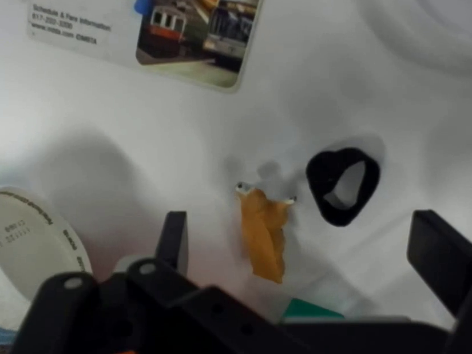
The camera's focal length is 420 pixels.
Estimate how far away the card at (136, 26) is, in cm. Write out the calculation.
Physical size ≈ 8.9 cm
Opposite edges: (28, 26), (255, 26)
Size in pixels = 255 - 28 = 227 px
Distance from the camera = focal length × physical size / size in pixels = 420 × 8.9 / 227 = 16.5 cm
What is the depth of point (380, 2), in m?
0.157
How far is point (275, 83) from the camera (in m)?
0.170
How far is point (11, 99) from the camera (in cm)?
17.5
